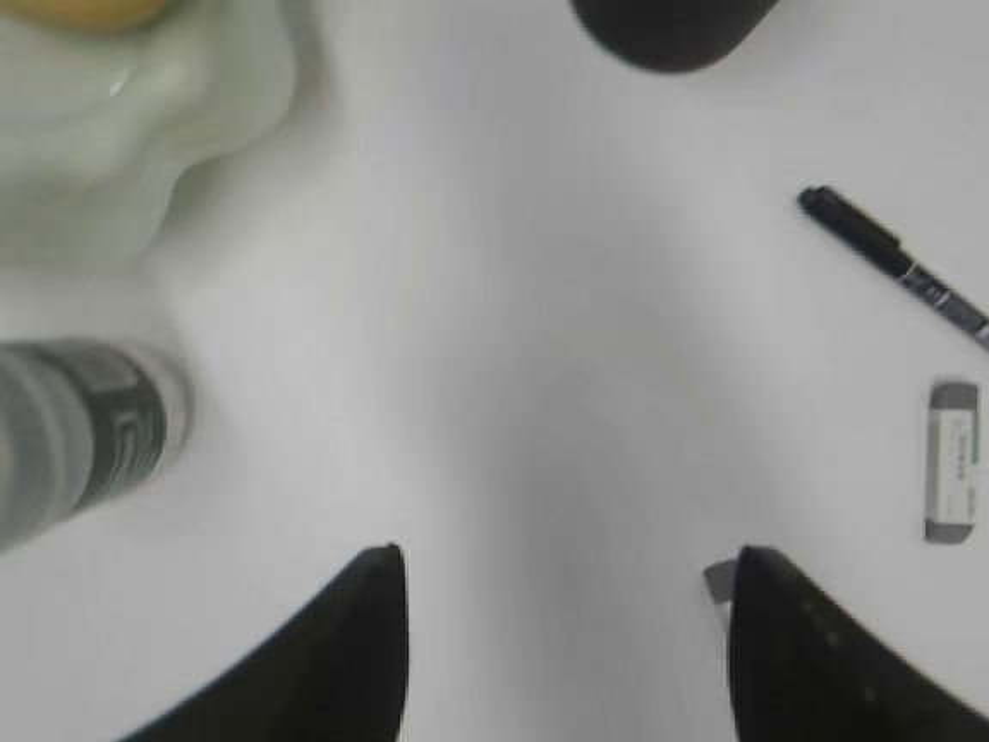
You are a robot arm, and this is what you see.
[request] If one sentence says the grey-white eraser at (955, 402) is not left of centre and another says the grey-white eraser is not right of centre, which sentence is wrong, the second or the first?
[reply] the second
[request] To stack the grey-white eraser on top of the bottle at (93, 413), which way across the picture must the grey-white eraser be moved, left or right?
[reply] left
